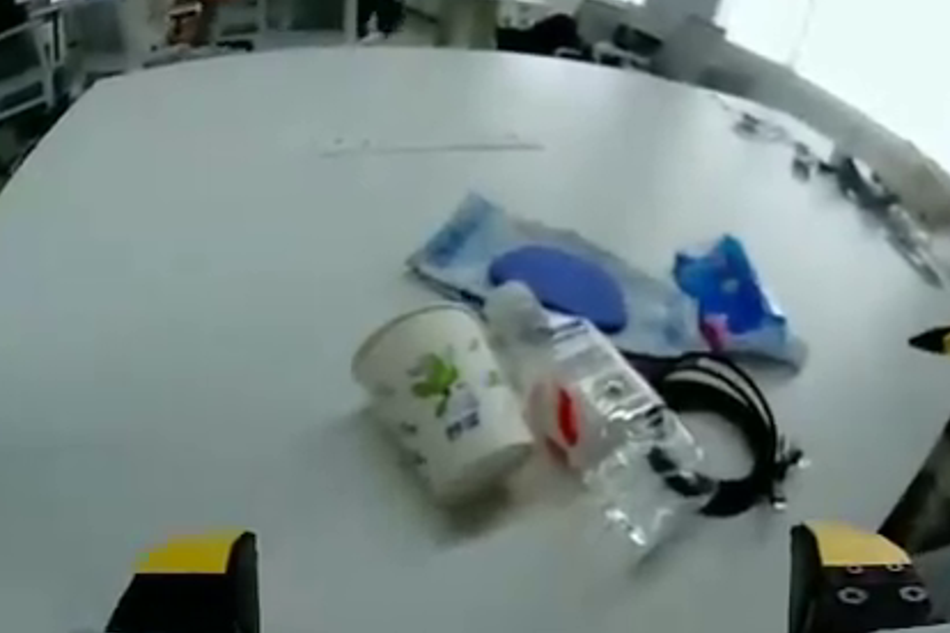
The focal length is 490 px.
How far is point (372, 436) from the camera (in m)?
0.255
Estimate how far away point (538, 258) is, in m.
0.387
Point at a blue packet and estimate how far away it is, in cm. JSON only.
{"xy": [728, 299], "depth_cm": 40.2}
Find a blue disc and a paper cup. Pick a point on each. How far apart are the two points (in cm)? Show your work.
Blue disc: pixel (549, 274), depth ≈ 37.5 cm
Paper cup: pixel (441, 400), depth ≈ 21.4 cm
Offset in the image plane ≈ 9.6 cm
Depth offset = 37.5 − 21.4 = 16.1 cm
Distance = √(offset in the image plane² + depth offset²) = √(9.6² + 16.1²) = 18.7 cm
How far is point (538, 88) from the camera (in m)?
0.852
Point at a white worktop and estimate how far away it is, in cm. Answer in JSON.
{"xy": [187, 269], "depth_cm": 31.5}
